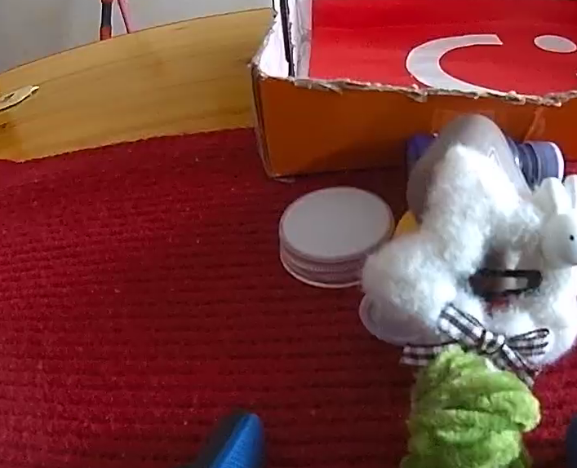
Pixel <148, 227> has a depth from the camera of 19.5 cm.
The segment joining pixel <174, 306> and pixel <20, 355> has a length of 6.1 cm.
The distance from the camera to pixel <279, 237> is 16.2 cm.
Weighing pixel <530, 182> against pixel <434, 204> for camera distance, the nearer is pixel <434, 204>.
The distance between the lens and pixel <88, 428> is 12.8 cm.
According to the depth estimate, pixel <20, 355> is 15.4 cm from the camera.
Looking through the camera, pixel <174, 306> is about 15.8 cm away.
